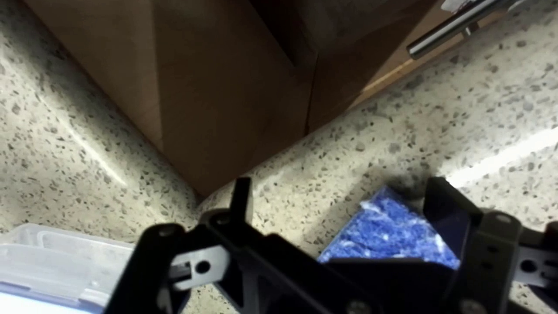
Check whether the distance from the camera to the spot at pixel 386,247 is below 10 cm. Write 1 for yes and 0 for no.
0
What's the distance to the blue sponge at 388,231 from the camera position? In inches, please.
About 6.5 in.
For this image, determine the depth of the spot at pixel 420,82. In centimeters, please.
Around 14.9 cm.
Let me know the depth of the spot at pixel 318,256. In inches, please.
About 7.6 in from the camera.
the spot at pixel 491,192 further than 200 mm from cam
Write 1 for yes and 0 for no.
0
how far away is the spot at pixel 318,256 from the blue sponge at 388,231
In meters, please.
Just about 0.048 m.
